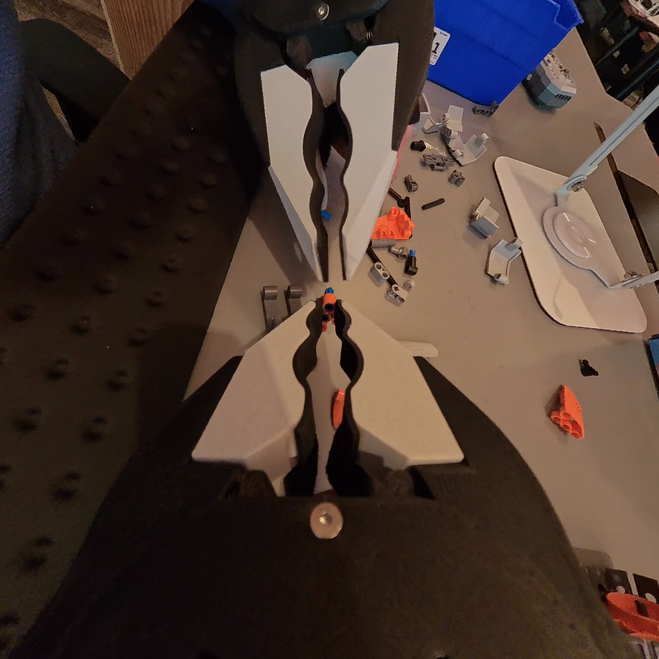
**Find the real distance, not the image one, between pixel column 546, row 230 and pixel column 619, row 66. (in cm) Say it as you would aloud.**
Two hundred eighty-four centimetres

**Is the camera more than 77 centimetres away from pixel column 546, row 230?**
No

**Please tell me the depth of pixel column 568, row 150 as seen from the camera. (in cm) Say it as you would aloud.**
Forty-two centimetres

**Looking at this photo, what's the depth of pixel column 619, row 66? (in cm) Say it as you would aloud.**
One hundred eighty-six centimetres

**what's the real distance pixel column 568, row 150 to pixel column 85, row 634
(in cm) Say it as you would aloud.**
Sixty-three centimetres

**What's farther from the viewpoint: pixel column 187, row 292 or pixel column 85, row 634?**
Pixel column 187, row 292

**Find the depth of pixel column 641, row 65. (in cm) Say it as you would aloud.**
Seventy-one centimetres

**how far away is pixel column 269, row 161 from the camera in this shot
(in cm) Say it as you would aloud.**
Fourteen centimetres

